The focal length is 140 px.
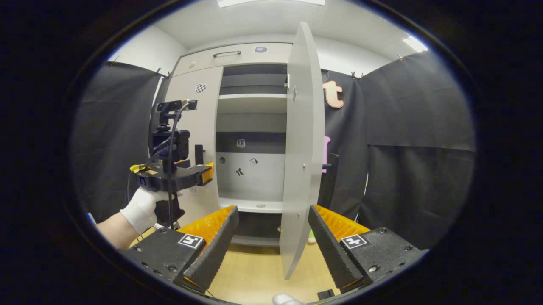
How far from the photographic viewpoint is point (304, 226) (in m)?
0.193

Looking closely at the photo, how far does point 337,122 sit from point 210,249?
3.683ft

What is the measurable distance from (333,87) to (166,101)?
1176 mm

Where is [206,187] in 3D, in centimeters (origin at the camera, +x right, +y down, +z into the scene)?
(-23.3, 12.7, 43.1)

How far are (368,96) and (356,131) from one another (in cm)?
40.1

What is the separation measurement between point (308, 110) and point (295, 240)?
11.21 inches

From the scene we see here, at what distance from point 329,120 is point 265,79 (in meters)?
0.639

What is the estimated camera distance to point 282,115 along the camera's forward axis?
2.358ft

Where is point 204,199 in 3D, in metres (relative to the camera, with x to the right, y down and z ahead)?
(-0.256, 0.186, 0.439)

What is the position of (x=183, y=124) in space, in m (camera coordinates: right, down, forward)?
(-0.316, -0.127, 0.398)

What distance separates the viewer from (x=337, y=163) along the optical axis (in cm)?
19.4

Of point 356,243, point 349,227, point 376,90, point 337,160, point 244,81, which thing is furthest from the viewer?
point 376,90

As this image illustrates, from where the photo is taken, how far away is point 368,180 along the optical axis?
3.126ft

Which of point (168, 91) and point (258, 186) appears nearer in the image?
point (168, 91)

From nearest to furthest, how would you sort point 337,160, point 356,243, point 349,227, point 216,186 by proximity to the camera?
point 356,243, point 349,227, point 337,160, point 216,186

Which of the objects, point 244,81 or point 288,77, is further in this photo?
point 244,81

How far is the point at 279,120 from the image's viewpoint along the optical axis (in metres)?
0.724

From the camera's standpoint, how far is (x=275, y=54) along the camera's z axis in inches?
14.82

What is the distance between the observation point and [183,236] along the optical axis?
0.203 ft

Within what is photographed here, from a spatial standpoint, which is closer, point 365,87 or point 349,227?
point 349,227

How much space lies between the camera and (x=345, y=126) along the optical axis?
0.968 m

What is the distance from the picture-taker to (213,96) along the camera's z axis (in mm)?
391

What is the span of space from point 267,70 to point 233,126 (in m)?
0.406
